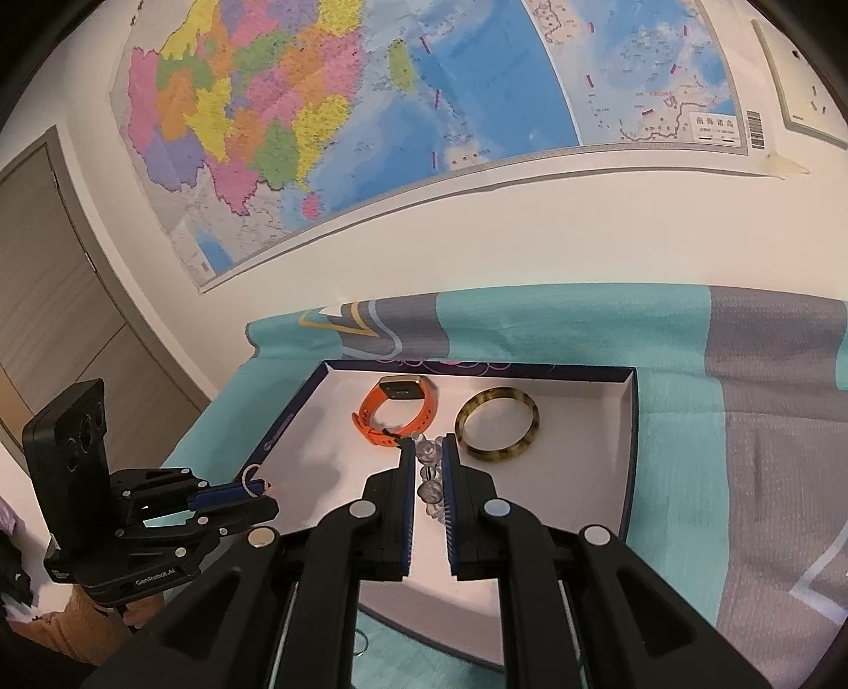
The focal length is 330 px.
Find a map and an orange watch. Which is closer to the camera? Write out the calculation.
Map: at (266, 118), depth ≈ 24.2 cm
Orange watch: at (392, 386), depth ≈ 28.0 cm
Comparison: 24.2 < 28.0
Answer: map
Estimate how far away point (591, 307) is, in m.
0.24
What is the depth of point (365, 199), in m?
0.28
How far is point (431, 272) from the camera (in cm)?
31.6
